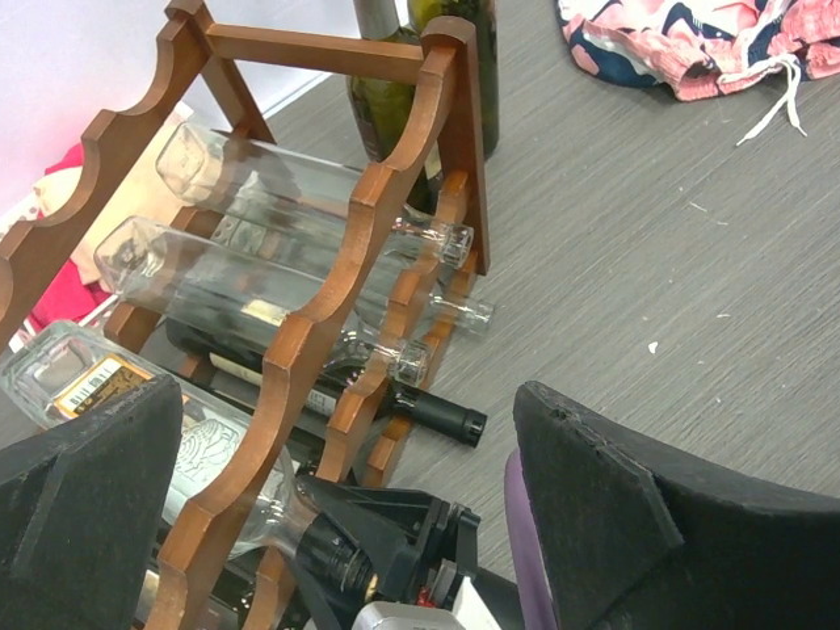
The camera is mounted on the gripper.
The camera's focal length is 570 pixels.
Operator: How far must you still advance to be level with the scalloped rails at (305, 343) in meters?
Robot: 0.081
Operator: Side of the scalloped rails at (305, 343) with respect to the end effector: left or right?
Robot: left
